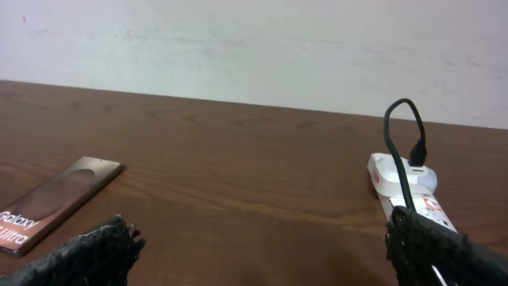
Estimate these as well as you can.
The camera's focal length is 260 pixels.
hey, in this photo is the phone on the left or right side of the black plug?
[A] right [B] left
B
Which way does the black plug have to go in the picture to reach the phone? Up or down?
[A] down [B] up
A
